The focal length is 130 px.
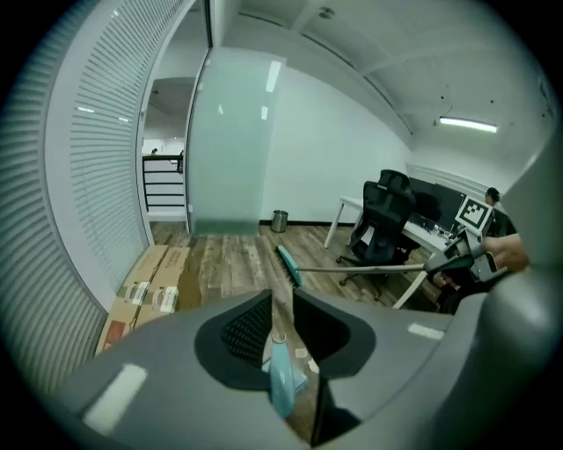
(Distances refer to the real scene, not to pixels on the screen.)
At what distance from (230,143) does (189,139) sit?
46.7 cm

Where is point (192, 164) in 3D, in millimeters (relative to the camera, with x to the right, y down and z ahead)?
(-1004, -671, 1234)

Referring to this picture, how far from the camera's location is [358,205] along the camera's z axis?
1.308 m

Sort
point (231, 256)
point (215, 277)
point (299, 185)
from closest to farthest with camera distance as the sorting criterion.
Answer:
point (215, 277) < point (231, 256) < point (299, 185)

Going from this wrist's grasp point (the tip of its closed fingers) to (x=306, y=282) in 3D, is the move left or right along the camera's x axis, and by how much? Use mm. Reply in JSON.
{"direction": "right", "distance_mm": 220}

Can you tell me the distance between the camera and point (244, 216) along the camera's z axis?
5.547 ft

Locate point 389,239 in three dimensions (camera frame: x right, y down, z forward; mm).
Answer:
(880, 122, 910)

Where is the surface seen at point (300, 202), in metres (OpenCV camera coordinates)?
(0.300, -0.366, 2.146)

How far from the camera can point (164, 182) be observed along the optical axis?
1508 millimetres

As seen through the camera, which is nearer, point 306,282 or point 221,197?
point 306,282

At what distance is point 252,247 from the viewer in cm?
153.4

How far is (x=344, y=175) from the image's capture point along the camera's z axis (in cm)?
221.2

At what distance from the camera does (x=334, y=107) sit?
1641 mm

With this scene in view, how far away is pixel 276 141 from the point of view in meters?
1.608

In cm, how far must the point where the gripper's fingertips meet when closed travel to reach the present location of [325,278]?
132.9

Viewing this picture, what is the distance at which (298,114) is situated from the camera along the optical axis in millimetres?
1541

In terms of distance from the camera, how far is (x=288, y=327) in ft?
2.463

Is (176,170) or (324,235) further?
(324,235)

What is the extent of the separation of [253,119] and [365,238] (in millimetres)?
1724

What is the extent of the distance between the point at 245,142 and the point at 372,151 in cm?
251.2

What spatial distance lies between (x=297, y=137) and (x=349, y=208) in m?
1.792

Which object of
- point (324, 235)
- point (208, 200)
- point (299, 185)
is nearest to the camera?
point (208, 200)

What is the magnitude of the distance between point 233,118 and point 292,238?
1714 mm

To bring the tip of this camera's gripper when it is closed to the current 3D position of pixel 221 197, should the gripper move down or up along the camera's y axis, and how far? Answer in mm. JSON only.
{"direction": "up", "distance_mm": 386}

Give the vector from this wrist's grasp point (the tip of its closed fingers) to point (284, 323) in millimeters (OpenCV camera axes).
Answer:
(8, 621, 662)

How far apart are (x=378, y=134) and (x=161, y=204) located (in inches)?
167.32
